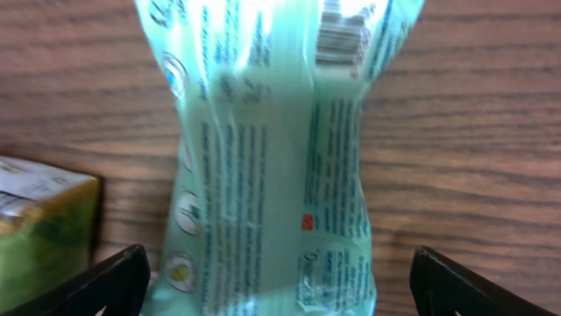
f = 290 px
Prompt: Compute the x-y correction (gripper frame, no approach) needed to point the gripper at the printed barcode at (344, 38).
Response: Right 1.8cm, up 6.8cm.

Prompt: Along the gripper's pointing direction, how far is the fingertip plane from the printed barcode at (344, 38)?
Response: 1.0cm.

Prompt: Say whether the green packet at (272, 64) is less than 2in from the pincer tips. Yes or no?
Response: No.

